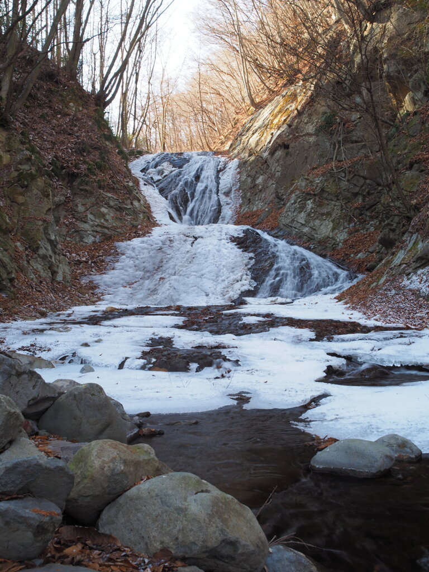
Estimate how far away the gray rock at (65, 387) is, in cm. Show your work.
Edges: (51, 383), (80, 385)
Physical span ≈ 32.2 cm
Span in pixels = √((80 − 51)² + (385 − 383)²) = 29 px
Focal length ≈ 400 px
Depth = focal length × physical span / span in pixels = 400 × 32.2 / 29 = 444.1 cm
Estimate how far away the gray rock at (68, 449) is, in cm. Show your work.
Edges: (49, 443), (88, 443)
Physical span ≈ 28.1 cm
Span in pixels = 88 − 49 = 39 px
Depth = focal length × physical span / span in pixels = 400 × 28.1 / 39 = 288.2 cm
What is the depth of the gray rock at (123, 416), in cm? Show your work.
Edges: (108, 396), (128, 432)
Physical span ≈ 44.3 cm
Span in pixels = √((128 − 108)² + (432 − 396)²) = 41 px
Depth = focal length × physical span / span in pixels = 400 × 44.3 / 41 = 432.2 cm
